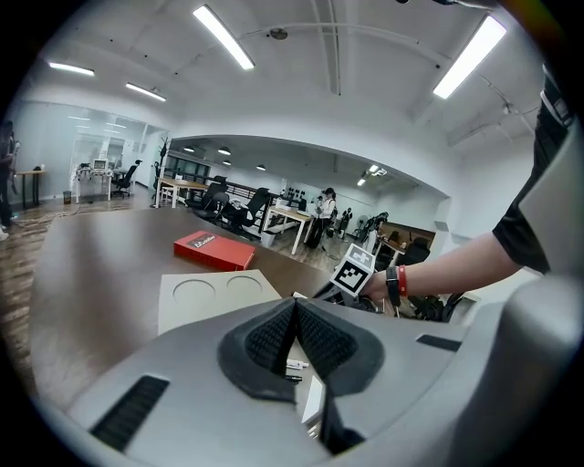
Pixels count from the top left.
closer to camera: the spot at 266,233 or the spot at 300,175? Closer: the spot at 266,233
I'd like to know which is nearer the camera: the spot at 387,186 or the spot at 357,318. The spot at 357,318 is nearer the lens.
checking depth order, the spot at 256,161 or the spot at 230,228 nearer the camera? The spot at 230,228.
